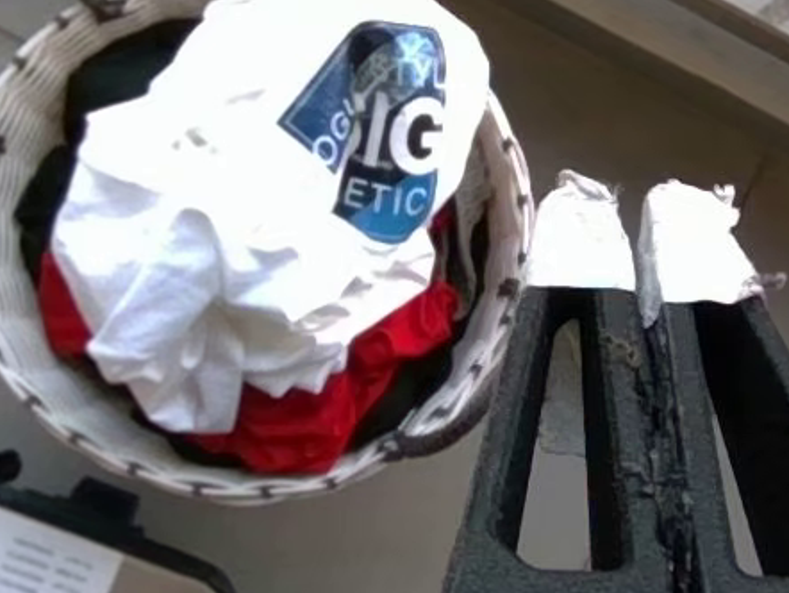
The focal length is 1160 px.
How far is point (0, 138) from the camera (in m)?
0.80
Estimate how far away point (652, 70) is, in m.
1.21
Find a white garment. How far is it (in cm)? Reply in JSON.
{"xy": [261, 188], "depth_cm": 67.5}
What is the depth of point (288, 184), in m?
0.68
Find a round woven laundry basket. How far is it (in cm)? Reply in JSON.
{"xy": [6, 129], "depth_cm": 80.2}
